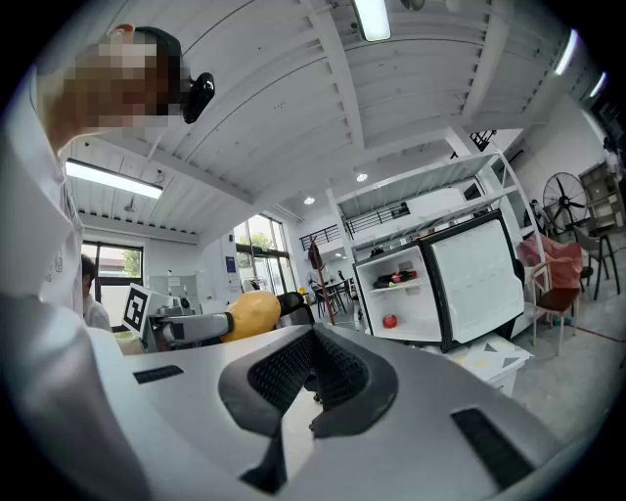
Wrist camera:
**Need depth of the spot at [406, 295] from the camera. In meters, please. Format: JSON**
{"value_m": 0.77}

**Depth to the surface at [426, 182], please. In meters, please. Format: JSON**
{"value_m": 1.24}

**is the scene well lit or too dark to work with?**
Well lit, with dark corners from the lens

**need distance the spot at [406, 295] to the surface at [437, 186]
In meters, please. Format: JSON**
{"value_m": 1.54}

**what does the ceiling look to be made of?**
White ribbed metal panels

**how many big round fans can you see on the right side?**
There is one big round fan on the right.

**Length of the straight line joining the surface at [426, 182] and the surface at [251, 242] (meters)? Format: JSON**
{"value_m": 4.80}

